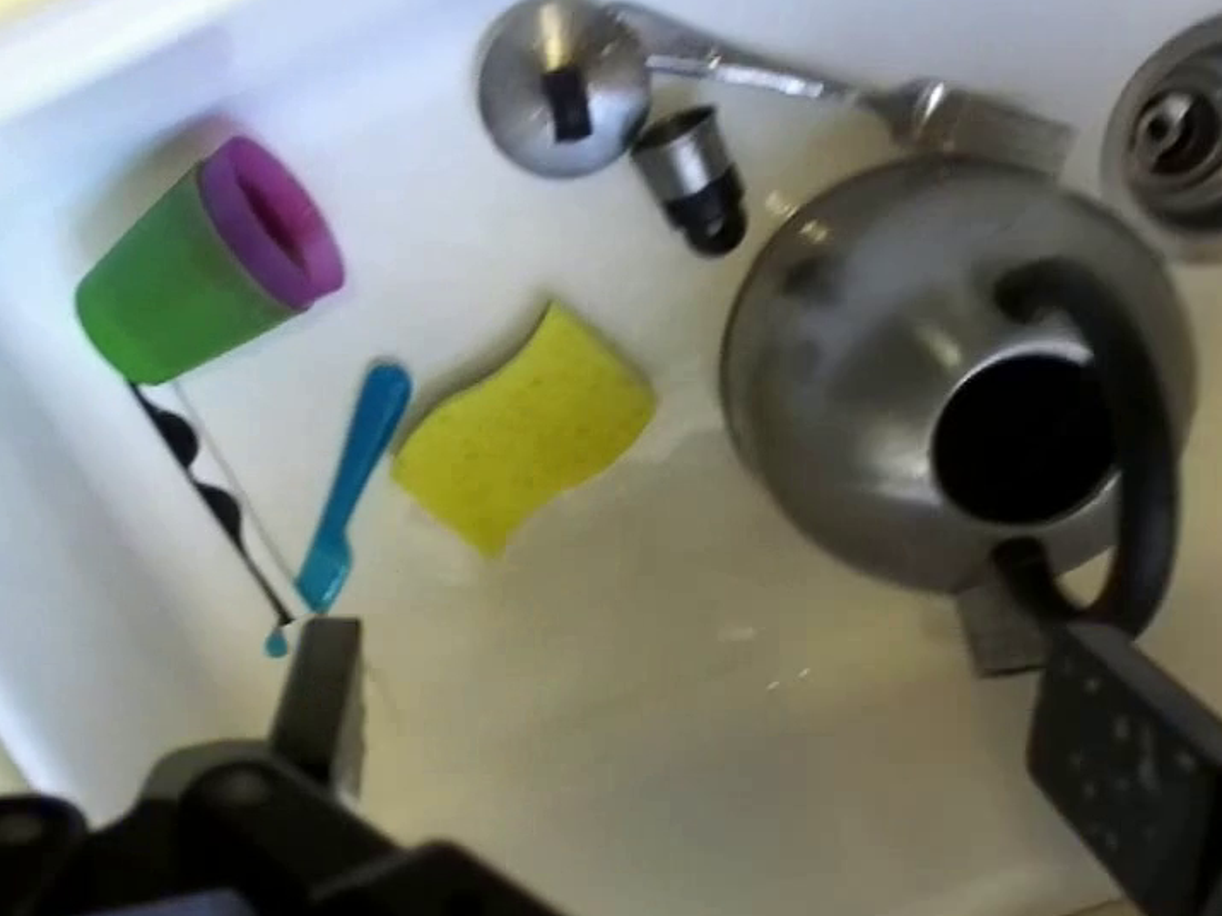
- Viewing this image upside down (turned, not mirrored), which side of the green cup is the yellow sponge on, right or left?
- left
- If you edit the photo so the green cup and the yellow sponge trade places, would the green cup then be on the left or right of the yellow sponge?
- right
